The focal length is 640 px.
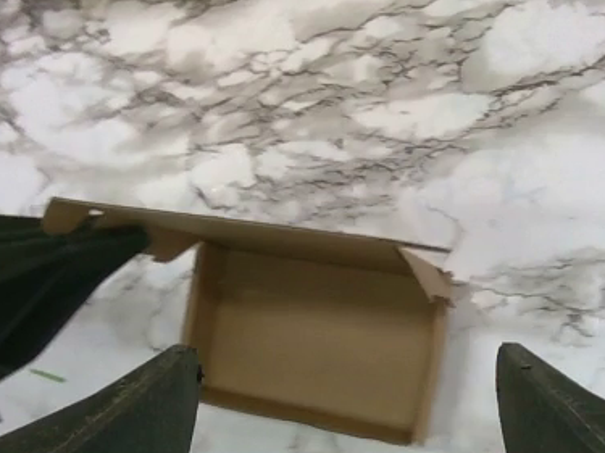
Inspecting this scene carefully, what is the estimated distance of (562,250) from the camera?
0.30 m

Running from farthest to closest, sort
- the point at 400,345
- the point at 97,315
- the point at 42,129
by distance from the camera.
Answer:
the point at 42,129 → the point at 97,315 → the point at 400,345

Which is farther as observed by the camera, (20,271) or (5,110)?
(5,110)

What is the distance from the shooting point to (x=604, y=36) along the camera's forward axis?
314 millimetres

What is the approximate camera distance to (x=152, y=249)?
0.31m

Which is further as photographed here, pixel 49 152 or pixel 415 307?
pixel 49 152

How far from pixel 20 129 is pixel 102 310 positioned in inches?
6.15

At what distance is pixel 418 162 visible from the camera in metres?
0.34

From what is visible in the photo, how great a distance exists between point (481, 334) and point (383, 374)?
0.05 m

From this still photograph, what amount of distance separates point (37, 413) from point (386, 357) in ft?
0.76

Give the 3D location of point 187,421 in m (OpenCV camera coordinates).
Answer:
(-0.025, 0.043, 0.139)

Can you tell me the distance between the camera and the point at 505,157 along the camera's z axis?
1.049 feet

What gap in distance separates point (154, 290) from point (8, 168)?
0.16m

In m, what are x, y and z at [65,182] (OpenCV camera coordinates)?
(-0.156, -0.028, 0.440)

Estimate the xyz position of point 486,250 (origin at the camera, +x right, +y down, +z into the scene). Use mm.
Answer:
(93, 12, 312)

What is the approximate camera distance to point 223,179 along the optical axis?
1.274ft

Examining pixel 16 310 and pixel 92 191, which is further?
pixel 92 191

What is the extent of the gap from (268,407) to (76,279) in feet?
0.40

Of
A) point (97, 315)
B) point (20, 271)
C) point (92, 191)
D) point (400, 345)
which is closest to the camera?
point (20, 271)

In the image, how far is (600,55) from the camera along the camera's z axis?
0.31 metres

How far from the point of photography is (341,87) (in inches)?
14.58

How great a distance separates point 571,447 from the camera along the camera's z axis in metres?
0.09

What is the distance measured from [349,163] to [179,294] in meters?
0.13
